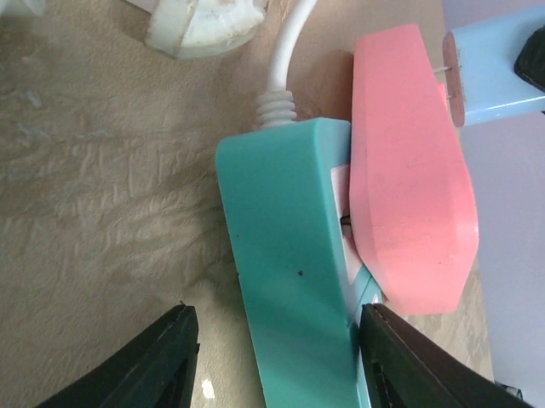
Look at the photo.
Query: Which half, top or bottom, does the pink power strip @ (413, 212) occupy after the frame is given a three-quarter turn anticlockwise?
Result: Bottom.
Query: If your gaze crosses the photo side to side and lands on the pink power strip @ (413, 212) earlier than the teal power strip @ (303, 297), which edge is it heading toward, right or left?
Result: Left.
